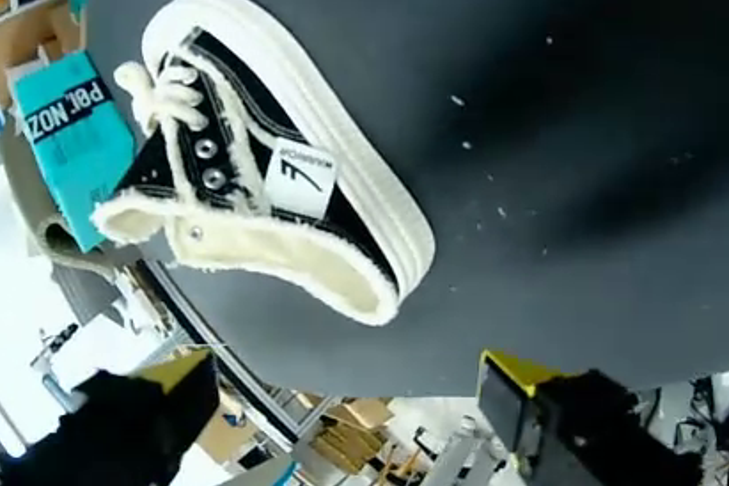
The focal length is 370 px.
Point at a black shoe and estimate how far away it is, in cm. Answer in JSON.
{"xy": [268, 190], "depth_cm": 18.2}
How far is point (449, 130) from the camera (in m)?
0.17
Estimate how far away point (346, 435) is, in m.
2.53
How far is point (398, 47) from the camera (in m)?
0.17
